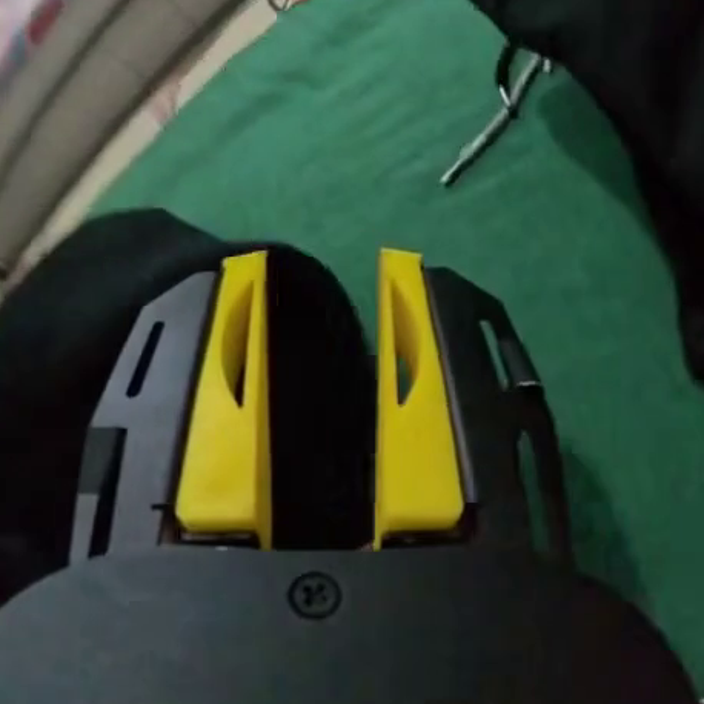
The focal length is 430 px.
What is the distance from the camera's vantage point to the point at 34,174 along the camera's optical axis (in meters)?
1.42

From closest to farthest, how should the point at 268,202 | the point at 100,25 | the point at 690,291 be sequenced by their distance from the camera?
1. the point at 690,291
2. the point at 268,202
3. the point at 100,25

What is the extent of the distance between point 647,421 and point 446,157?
25.5 cm

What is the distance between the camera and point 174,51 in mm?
1207

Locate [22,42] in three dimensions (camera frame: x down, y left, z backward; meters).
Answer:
(-1.007, 1.149, -0.962)

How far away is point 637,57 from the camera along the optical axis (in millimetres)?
146

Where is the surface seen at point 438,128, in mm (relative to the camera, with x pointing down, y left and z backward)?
(-197, -80, -349)

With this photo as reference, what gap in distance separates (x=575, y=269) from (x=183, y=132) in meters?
0.68

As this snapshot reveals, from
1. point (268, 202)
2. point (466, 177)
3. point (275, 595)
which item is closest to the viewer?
point (275, 595)

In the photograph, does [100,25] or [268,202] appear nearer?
[268,202]

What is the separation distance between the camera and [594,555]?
0.22 m

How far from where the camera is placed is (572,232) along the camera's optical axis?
0.27 metres

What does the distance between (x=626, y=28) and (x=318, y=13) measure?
1.770ft

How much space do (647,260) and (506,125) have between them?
0.16m

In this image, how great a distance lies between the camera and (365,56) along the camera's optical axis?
43.1 centimetres

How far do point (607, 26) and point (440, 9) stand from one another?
0.32 meters

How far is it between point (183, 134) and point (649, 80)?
722mm

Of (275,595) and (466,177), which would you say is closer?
(275,595)

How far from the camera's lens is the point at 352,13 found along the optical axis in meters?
0.47

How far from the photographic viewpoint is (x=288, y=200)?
44.1cm

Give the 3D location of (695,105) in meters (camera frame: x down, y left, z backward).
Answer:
(-0.098, -0.154, -0.134)

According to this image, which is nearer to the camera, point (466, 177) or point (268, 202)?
point (466, 177)

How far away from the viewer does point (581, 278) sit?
0.853 feet
